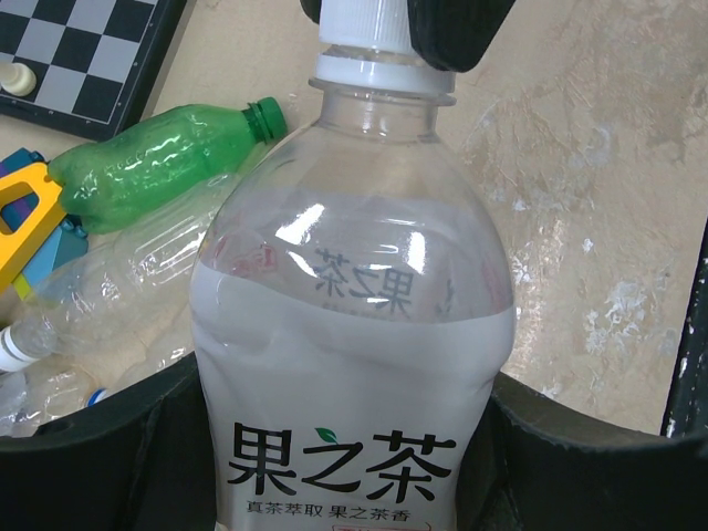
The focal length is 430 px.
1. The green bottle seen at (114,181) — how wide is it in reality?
Around 54 millimetres.
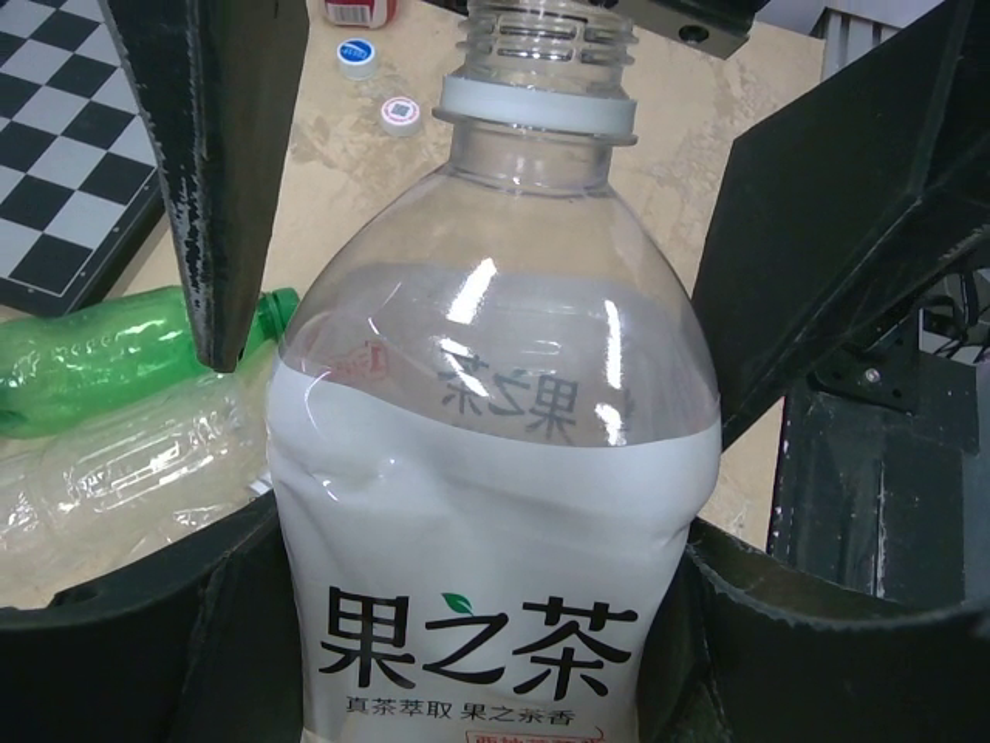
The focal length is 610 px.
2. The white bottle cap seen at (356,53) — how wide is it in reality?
Around 30 millimetres.
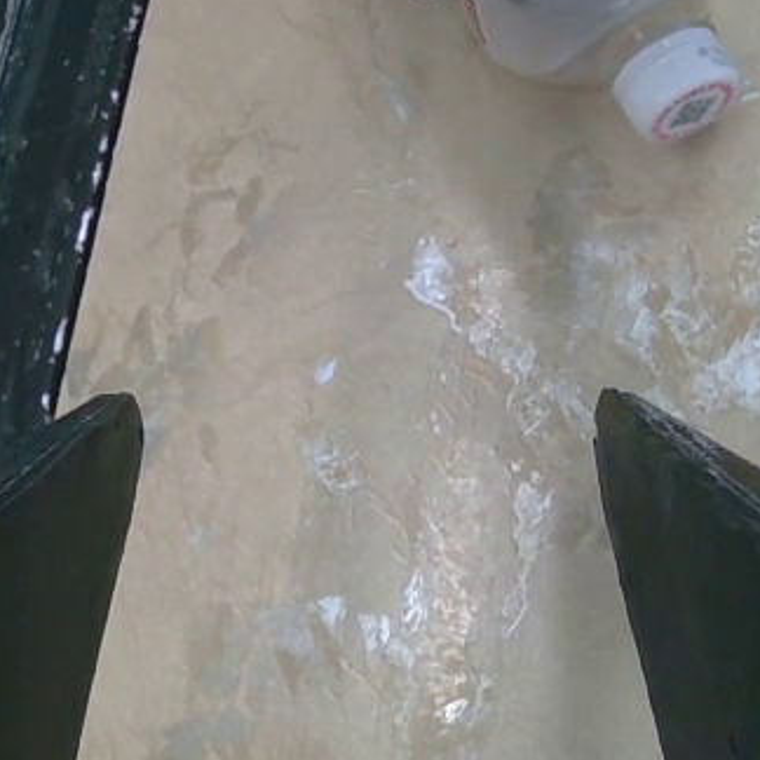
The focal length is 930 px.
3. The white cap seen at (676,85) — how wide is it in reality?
Around 29 millimetres.
